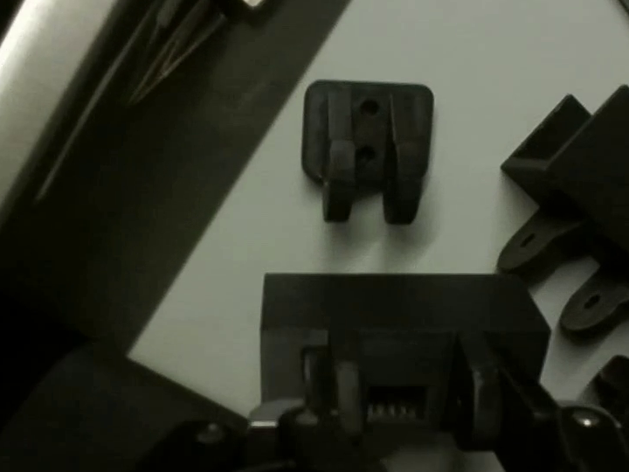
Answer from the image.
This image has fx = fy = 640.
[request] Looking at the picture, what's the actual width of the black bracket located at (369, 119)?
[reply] 3.8 cm.
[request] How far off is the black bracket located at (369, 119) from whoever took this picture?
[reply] 19.4 cm.
